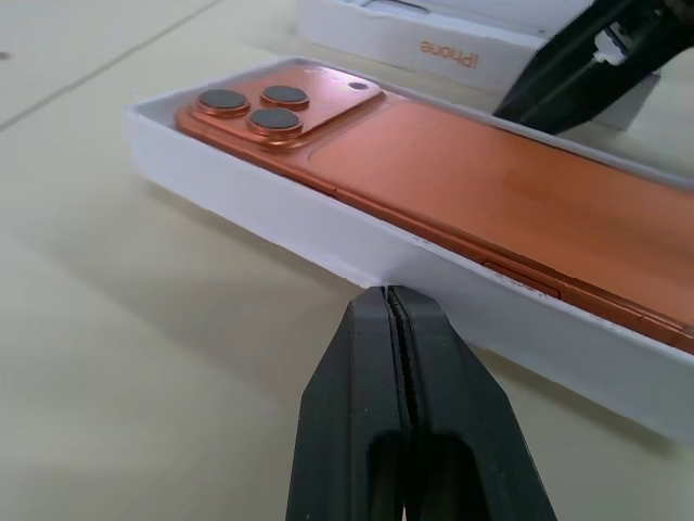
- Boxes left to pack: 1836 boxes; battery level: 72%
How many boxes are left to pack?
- 1836 boxes
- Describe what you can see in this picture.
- An orange phone lies face down in an open white box on a pale surface, with its cameras showing. Another white box part sits behind it. Black gripper fingers reach in from the bottom, and another black gripper is at the upper right.
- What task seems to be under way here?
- Packing or unpacking a phone
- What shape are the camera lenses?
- They are round.
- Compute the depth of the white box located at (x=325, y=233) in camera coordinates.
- It's 10.1 centimetres away.
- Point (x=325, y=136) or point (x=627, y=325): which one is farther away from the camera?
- The farther one is point (x=325, y=136).
